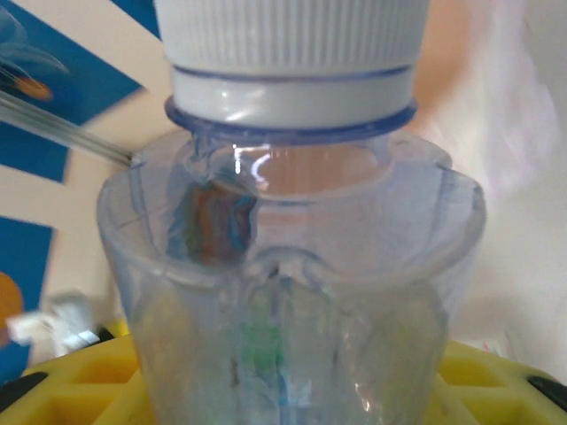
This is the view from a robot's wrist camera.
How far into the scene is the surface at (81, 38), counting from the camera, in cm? 60.2
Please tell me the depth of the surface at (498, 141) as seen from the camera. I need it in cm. 43.6
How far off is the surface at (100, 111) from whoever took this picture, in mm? 792
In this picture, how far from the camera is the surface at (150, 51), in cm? 63.6
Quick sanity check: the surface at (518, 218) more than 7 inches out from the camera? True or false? true
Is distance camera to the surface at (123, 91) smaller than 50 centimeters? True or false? false
